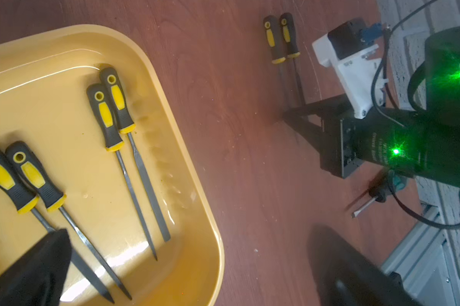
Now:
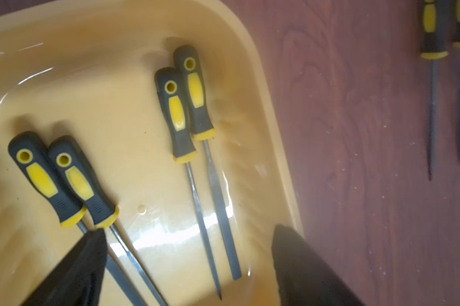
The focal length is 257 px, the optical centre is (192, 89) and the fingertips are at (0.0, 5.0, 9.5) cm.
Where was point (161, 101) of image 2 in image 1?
[92, 107]
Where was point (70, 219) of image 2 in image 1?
[25, 206]
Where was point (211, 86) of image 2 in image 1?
[128, 93]
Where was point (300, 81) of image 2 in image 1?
[193, 87]
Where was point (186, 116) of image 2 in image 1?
[113, 116]
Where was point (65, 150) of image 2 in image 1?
[20, 149]
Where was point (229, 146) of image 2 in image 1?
[148, 136]
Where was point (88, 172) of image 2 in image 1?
[40, 165]
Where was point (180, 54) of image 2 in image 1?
[104, 73]
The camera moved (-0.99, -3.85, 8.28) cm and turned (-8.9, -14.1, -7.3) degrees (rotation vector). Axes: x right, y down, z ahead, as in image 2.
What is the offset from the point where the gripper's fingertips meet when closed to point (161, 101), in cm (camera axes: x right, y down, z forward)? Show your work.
Same point in image 1: (92, 107)
Lens distortion: small
With the camera's turn undone = (92, 107) rotated by (8.9, 14.1, 7.3) degrees = (160, 59)
Disparity in y = 59 - 101 = -42 px
Pixels from centre = 59 - 89 = -30 px
Depth = (focal length · move down - pixels from centre · move ahead) / disparity = (257 · (-3.85) - (-30) · 8.28) / (-42) = (-989.45 - (-248.4)) / (-42) = -741.05 / (-42) = 17.6 cm
Right of the camera = (x - centre x) · depth / focal length = (161 - 192) · 17.6 / 257 = -2.1 cm
Down from the camera = (y - centre y) · depth / focal length = (101 - 89) · 17.6 / 257 = 0.8 cm
From the fingertips = (right, down, depth) - fingertips = (-2.1, 0.8, 17.6) - (0.0, 5.0, 9.5) = (-2.1, -4.2, 8.1) cm
Between the fingers? no
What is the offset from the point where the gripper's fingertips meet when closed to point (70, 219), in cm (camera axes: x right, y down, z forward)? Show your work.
Same point in image 1: (25, 206)
Lens distortion: small
With the camera's turn undone = (25, 206) rotated by (8.9, 14.1, 7.3) degrees = (101, 136)
Disparity in y = 136 - 219 = -83 px
Pixels from centre = 136 - 89 = 47 px
Depth = (focal length · move down - pixels from centre · move ahead) / disparity = (257 · (-3.85) - 47 · 8.28) / (-83) = (-989.45 - 389.16) / (-83) = -1378.61 / (-83) = 16.6 cm
Right of the camera ≈ -7.9 cm
Down from the camera ≈ 7.8 cm
From the fingertips = (right, down, depth) - fingertips = (-7.9, 7.8, 16.6) - (0.0, 5.0, 9.5) = (-7.9, 2.8, 7.1) cm
Between the fingers? no
